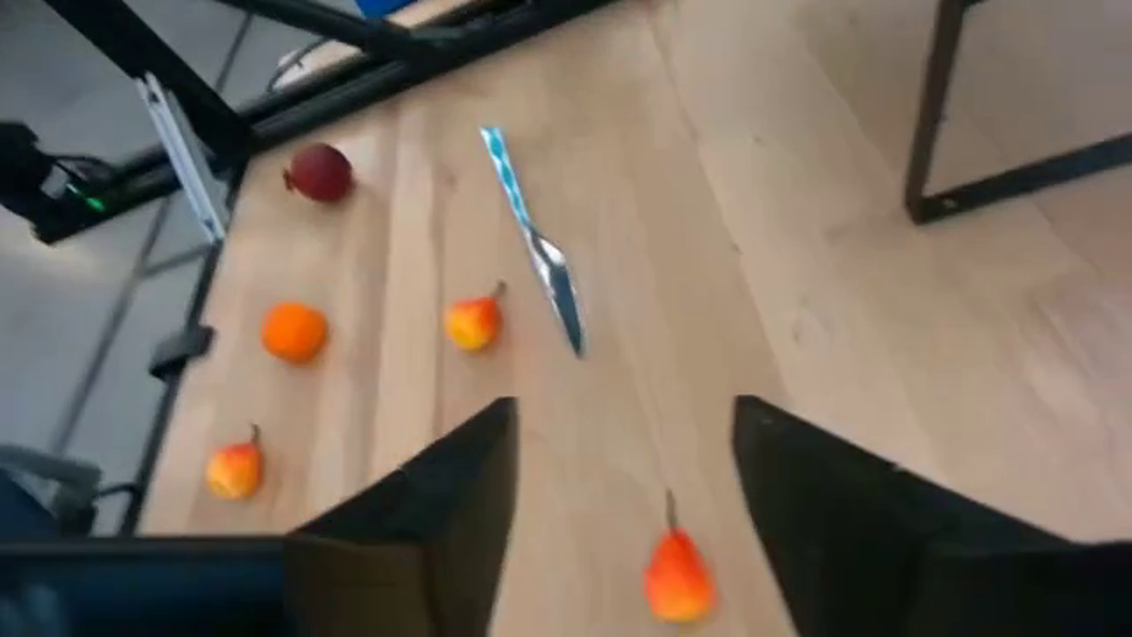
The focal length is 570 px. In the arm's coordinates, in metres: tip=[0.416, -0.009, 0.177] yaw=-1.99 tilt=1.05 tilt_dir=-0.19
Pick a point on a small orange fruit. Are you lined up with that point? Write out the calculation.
Small orange fruit: pixel (676, 570)
Where the gripper would land if lowered straight down: (742, 596)
Offset right in the picture: about -0.022 m
Offset up in the picture: about 0.007 m
Picture right, in the arm's axes = (cos(yaw), sin(yaw)) = (cos(-1.99), sin(-1.99)) = (-0.407, -0.913)
Picture up, in the arm's axes = (-sin(yaw), cos(yaw)) = (0.913, -0.407)
Move = offset right * picture right + offset up * picture up = -0.022 * (-0.407, -0.913) + 0.007 * (0.913, -0.407) = (0.015, 0.017) m
Target = tip + move = (0.416, -0.009) + (0.015, 0.017) = (0.431, 0.008) m
Length of the move = sqrt(0.015^2 + 0.017^2) = 0.023 m
Lined up (within 0.02 m)? 0.023 >= 0.02, so no
